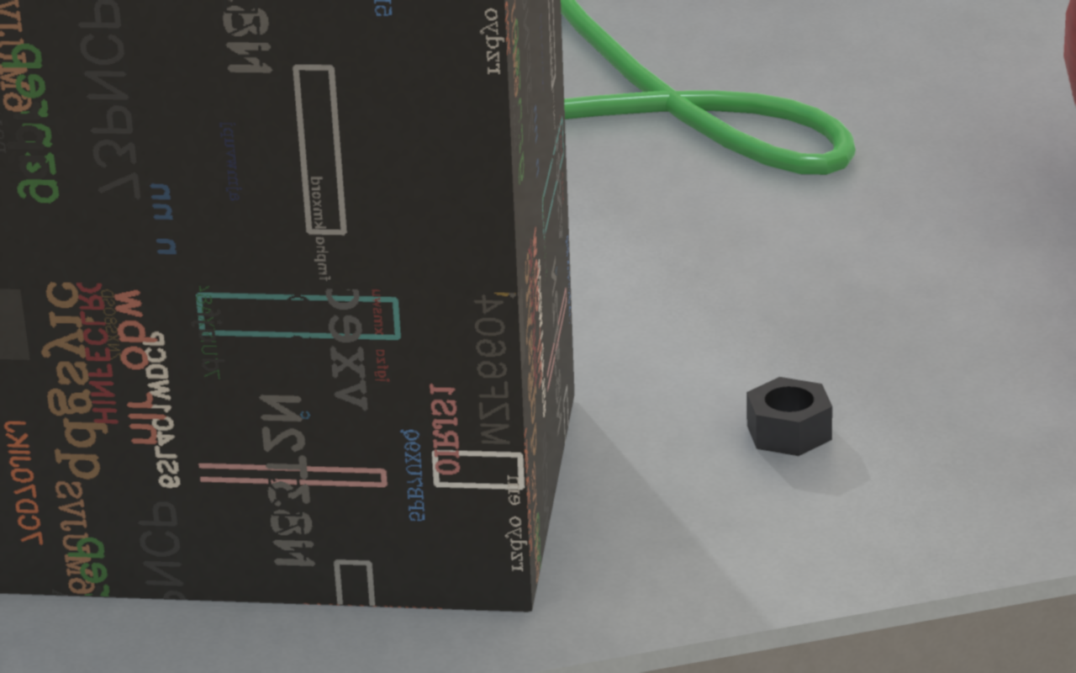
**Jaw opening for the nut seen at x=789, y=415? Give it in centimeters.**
1.4 cm

